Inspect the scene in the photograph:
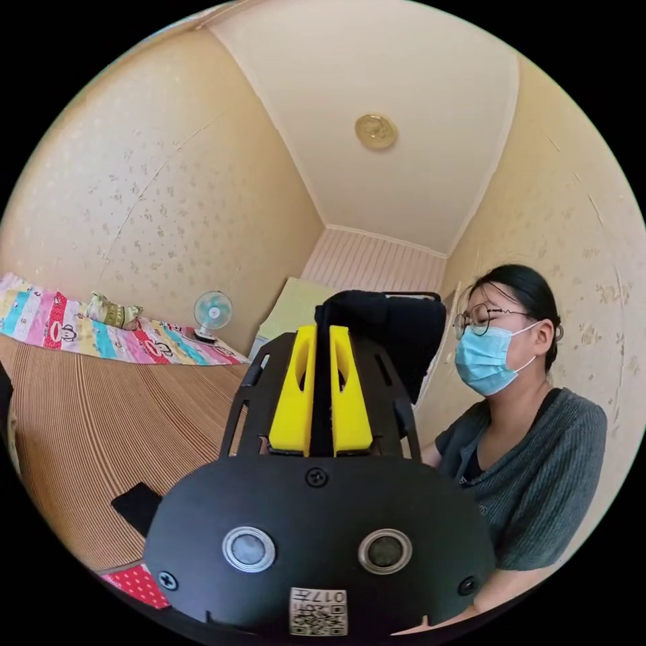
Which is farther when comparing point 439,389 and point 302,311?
point 302,311

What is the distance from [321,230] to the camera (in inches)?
146.79

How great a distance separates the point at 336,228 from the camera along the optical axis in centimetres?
367.3

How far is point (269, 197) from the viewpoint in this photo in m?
2.19

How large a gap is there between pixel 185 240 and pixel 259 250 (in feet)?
3.71

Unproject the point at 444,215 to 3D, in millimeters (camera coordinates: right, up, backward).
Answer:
(1798, 1739, -2259)

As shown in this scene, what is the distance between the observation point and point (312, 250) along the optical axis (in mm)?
3718

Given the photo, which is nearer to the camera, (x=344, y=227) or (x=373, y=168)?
(x=373, y=168)

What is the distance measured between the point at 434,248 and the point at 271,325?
130.31 inches

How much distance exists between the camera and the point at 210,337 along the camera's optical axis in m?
1.92

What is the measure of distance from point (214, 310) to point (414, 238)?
135.06 inches

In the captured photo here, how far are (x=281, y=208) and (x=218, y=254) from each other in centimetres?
121.6

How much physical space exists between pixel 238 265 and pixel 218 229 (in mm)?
592

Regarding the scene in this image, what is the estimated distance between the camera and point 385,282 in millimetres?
3250

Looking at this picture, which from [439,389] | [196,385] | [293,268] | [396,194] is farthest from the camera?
[293,268]

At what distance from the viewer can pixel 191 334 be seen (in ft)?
6.00

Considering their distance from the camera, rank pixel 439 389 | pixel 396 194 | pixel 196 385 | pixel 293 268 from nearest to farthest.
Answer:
pixel 196 385
pixel 439 389
pixel 396 194
pixel 293 268

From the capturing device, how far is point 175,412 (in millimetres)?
690

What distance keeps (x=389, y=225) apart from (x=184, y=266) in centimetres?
323.5

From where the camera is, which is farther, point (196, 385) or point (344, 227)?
point (344, 227)

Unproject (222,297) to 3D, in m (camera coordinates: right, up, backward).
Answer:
(-1.121, 0.347, -1.863)

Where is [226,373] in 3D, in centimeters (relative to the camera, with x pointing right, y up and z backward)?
(-82.6, -35.6, -142.8)

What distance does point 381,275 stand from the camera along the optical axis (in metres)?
3.29
